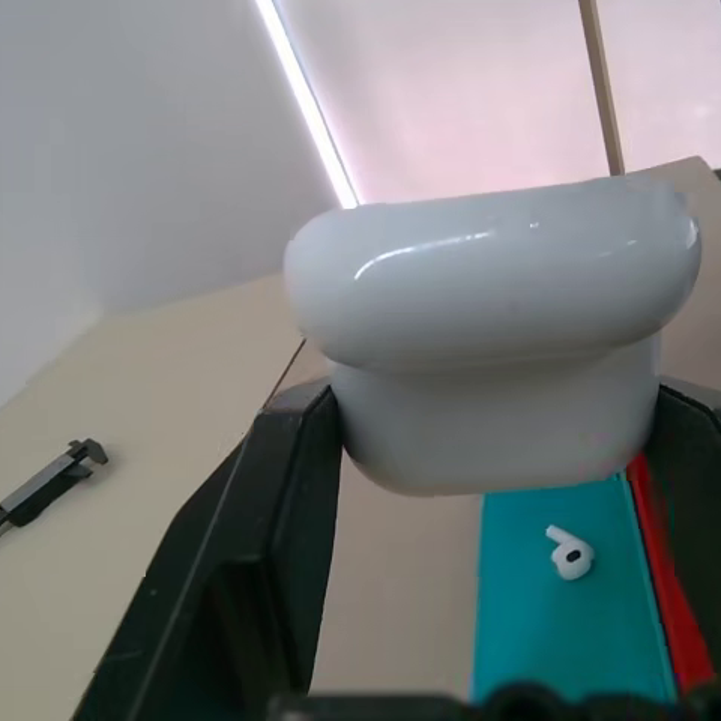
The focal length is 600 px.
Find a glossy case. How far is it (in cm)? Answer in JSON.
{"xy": [494, 346], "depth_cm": 7.1}
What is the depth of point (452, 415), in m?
0.09
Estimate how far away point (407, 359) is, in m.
0.07
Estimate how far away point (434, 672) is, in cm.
22.2
